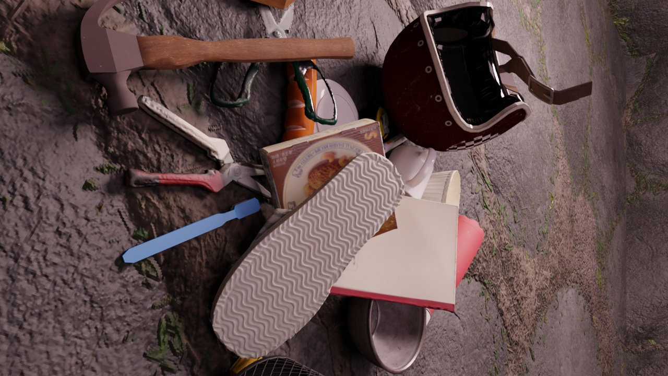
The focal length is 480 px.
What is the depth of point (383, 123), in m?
0.733
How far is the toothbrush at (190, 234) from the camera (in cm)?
50.6
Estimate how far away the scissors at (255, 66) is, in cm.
57.6
